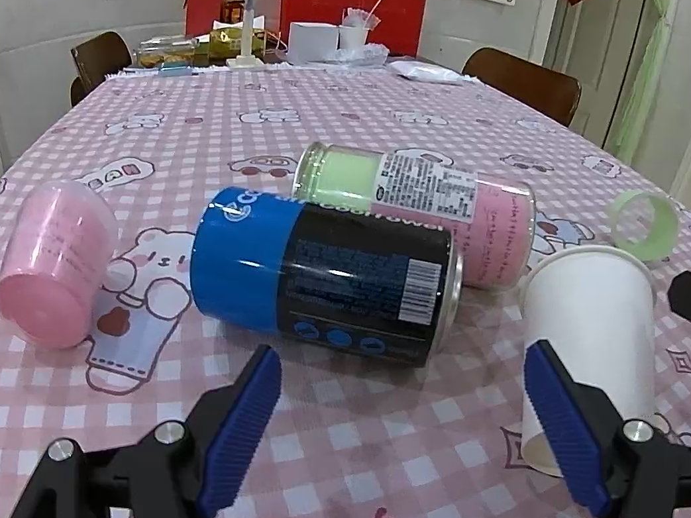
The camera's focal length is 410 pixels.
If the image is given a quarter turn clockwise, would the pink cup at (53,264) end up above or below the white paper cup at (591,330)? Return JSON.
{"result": "above"}

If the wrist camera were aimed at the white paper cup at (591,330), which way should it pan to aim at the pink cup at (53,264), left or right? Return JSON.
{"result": "left"}

